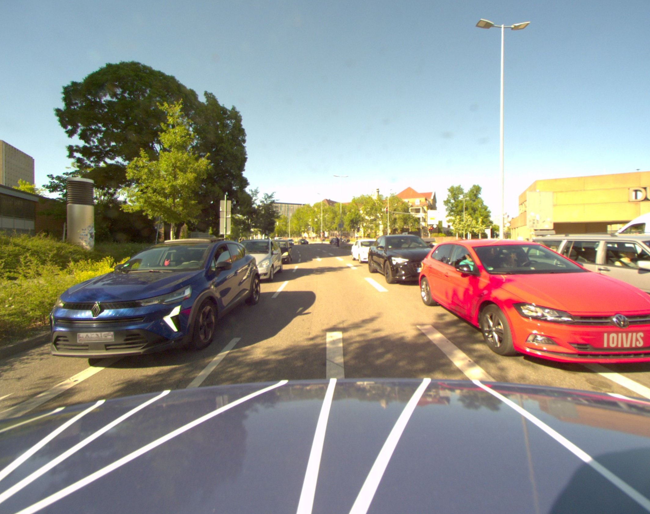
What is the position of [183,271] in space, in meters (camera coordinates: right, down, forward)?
(-2.83, 0.27, 5.67)

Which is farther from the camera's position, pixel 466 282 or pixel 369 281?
pixel 369 281

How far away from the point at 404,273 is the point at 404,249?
2.52m

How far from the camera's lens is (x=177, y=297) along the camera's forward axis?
3724 millimetres

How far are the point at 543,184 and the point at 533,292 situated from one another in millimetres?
34026

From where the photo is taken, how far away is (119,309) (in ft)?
11.1

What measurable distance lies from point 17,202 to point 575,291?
3156cm

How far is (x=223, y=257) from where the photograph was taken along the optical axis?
551 cm

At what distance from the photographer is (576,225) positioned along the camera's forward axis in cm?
3055

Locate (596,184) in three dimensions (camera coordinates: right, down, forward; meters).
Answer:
(27.48, -7.34, 26.83)

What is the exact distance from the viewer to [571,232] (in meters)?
30.8

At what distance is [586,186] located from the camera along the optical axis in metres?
27.2

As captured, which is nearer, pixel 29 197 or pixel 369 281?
pixel 369 281

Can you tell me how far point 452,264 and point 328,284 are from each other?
5742mm

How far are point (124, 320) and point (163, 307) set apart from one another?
1.32ft

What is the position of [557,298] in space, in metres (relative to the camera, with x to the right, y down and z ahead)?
(2.72, 0.48, 3.21)

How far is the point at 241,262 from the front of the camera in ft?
20.7

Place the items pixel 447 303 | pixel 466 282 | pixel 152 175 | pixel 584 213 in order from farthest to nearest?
1. pixel 584 213
2. pixel 152 175
3. pixel 447 303
4. pixel 466 282

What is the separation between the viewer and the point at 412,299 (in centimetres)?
732

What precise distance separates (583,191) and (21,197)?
49.5 metres

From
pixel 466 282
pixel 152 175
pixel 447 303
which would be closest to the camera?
pixel 466 282

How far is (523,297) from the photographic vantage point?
3.29 m

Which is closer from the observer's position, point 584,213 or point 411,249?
point 411,249
